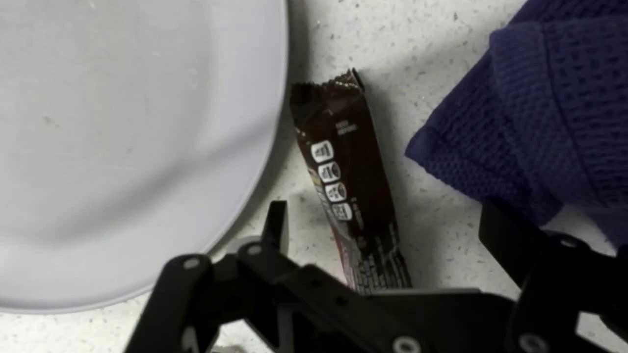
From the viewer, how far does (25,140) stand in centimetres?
16.4

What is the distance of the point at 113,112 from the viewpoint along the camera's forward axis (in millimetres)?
158

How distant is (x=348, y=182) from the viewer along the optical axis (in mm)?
139

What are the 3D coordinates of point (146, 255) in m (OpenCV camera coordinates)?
(-0.083, 0.040, 0.174)

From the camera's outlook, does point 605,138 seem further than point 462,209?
No

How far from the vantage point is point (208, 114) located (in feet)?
0.511

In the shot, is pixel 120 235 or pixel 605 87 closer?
pixel 605 87

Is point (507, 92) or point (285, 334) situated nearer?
point (285, 334)

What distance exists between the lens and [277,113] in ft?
0.466

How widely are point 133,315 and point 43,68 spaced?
13.4 centimetres

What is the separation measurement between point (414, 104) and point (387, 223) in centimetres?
5.3

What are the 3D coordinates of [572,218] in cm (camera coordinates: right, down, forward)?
(12.2, 2.2, 17.1)

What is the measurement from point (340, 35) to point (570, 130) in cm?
9.1

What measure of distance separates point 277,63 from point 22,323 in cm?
21.1

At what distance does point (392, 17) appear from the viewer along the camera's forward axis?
0.145 meters

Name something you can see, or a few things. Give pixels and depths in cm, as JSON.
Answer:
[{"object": "brown-wrapped bar", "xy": [360, 181], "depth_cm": 14.0}]

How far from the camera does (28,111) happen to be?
0.522ft

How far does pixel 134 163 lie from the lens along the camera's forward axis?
16.6cm
